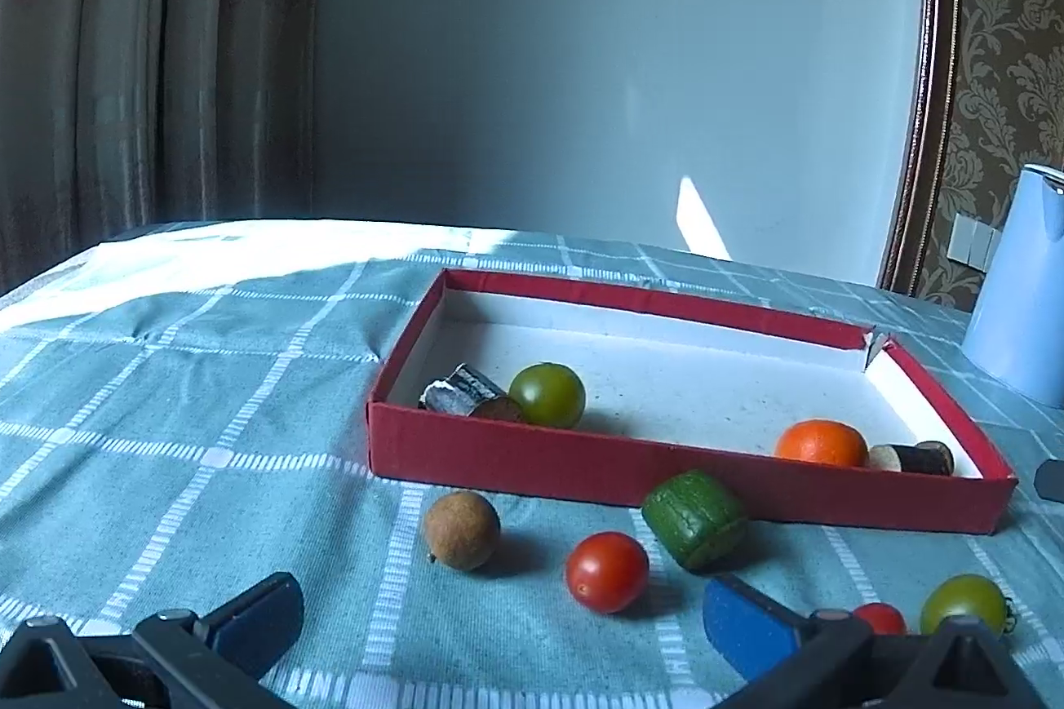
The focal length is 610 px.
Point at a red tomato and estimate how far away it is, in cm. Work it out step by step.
Position in the image: (605, 571)
Endpoints: (577, 602), (637, 542)
Size in the image = sqrt((637 - 577)^2 + (602 - 542)^2) = 85 px
True size ≈ 2.7 cm
Depth = focal length * true size / size in the image = 610 * 2.7 / 85 = 19.4 cm
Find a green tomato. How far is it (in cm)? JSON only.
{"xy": [547, 393], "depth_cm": 25.8}
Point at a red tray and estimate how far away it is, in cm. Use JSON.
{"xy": [683, 460], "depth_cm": 22.0}
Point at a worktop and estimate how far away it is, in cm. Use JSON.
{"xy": [114, 436], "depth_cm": 24.0}
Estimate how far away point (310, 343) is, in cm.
34.1
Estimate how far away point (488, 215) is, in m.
1.181
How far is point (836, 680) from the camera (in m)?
0.075
